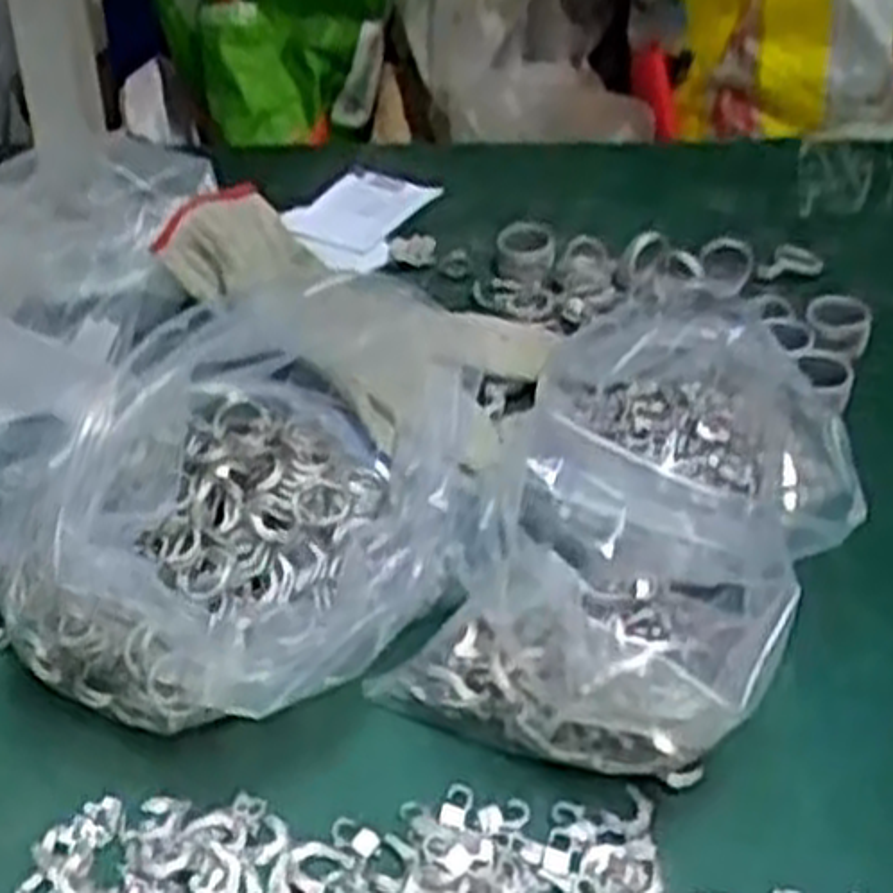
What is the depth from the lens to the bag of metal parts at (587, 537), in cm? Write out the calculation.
Opposite edges: (757, 314), (509, 751)
True size across the view ≈ 17.9 cm
Apparent size = √((757 - 509)² + (751 - 314)²) = 502 px
Focal length ≈ 1430 px
Depth = focal length × true size / apparent size = 1430 × 17.9 / 502 = 51.0 cm
